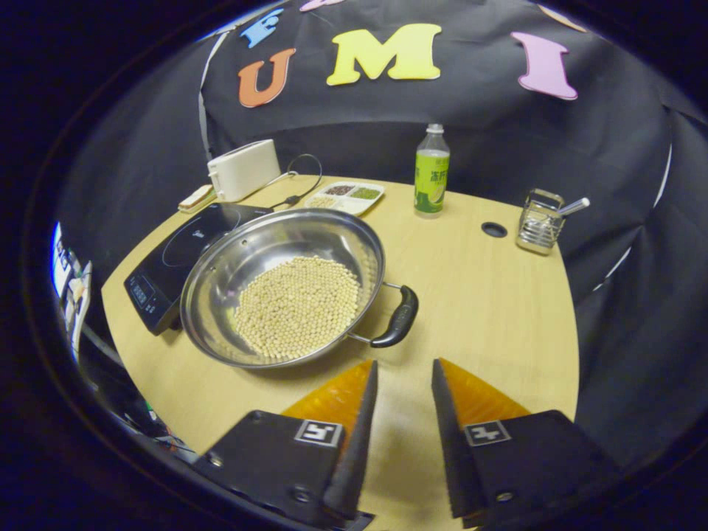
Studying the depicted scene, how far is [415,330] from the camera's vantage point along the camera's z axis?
26.9cm

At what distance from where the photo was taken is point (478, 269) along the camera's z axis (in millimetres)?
331

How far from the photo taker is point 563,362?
7.10 inches

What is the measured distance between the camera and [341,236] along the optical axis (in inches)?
13.54

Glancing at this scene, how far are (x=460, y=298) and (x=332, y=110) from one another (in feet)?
2.366

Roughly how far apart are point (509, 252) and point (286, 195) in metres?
0.566

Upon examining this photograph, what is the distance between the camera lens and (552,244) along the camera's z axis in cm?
31.3

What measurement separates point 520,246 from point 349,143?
60.4 cm

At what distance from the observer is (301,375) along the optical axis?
0.794ft

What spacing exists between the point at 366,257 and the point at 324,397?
22.3cm

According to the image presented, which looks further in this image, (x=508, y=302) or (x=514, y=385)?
(x=508, y=302)

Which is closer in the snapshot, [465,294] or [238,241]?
[465,294]

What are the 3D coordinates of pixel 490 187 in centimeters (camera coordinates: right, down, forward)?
(38.3, -26.5, 56.7)

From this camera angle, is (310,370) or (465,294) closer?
(310,370)

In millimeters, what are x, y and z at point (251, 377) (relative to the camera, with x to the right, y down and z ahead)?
(-135, 152, 242)

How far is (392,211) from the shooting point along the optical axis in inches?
19.42

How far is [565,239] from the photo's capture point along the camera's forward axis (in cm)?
52.5
